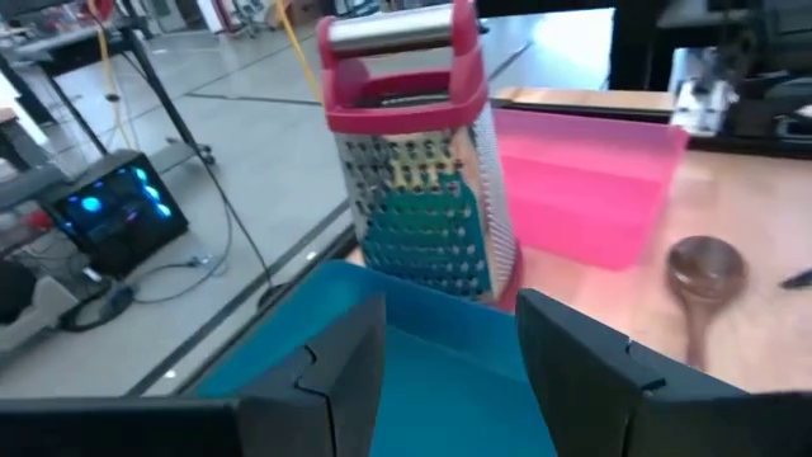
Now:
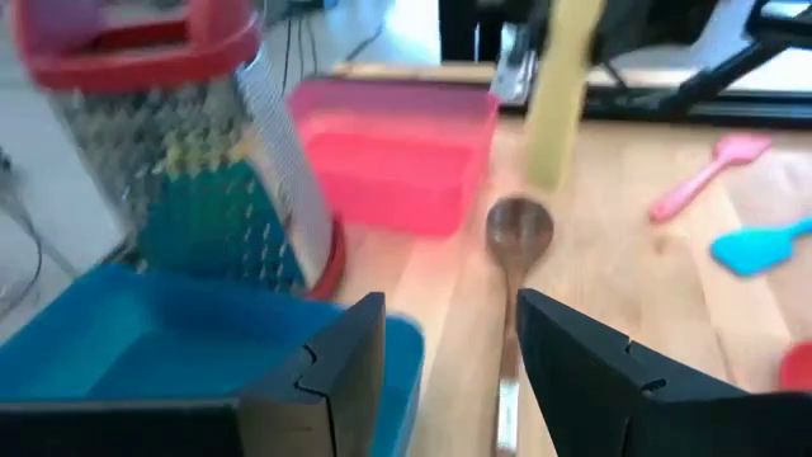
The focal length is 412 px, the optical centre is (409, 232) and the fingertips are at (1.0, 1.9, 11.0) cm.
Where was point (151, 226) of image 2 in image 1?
[378, 234]
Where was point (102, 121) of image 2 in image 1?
[368, 151]
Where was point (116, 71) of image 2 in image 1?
[391, 118]
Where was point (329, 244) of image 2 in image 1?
[511, 264]
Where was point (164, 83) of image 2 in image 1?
[427, 127]
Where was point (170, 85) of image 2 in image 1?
[430, 129]
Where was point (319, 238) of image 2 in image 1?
[505, 257]
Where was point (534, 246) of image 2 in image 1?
[724, 289]
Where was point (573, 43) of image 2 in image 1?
out of view
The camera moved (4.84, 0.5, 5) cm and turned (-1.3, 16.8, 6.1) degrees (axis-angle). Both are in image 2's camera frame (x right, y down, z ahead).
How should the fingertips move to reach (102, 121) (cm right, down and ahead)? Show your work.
In image 1: (368, 151)
Lens distortion: small
With the camera's turn undone = (368, 151) rotated by (1.3, -16.8, -6.1) degrees = (228, 146)
Shift in x = 228 − 102 = 126 px
Pixels from centre = 228 − 409 = -181 px
Depth = (focal length × move right − pixels from centre × move ahead) ÷ shift = (412 × 4.84 − (-181) × 5) ÷ 126 = (1994.08 − (-905)) ÷ 126 = 2899.08 ÷ 126 = 23.0 cm
Right of the camera ≈ -17.4 cm
Down from the camera ≈ -6.3 cm
From the fingertips = (right, down, depth) − fingertips = (-17.4, -6.3, 23.0) − (1.0, 1.9, 11.0) = (-18.4, -8.2, 12.0) cm
Between the fingers? no
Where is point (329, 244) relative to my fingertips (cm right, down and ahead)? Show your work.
In image 1: (511, 264)
Lens distortion: small
With the camera's turn undone = (511, 264) rotated by (1.3, -16.8, -6.1) degrees = (391, 249)
Shift in x = 391 − 329 = 62 px
Pixels from centre = 391 − 409 = -18 px
Depth = (focal length × move right − pixels from centre × move ahead) ÷ shift = (412 × 4.84 − (-18) × 5) ÷ 62 = (1994.08 − (-90)) ÷ 62 = 2084.08 ÷ 62 = 33.6 cm
Right of the camera = (x − centre x) × depth ÷ focal length = (329 − 409) × 33.6 ÷ 412 = -6.5 cm
Down from the camera = (y − centre y) × depth ÷ focal length = (244 − 232) × 33.6 ÷ 412 = 1.0 cm
From the fingertips = (right, down, depth) − fingertips = (-6.5, 1.0, 33.6) − (1.0, 1.9, 11.0) = (-7.5, -0.9, 22.6) cm
Between the fingers? no
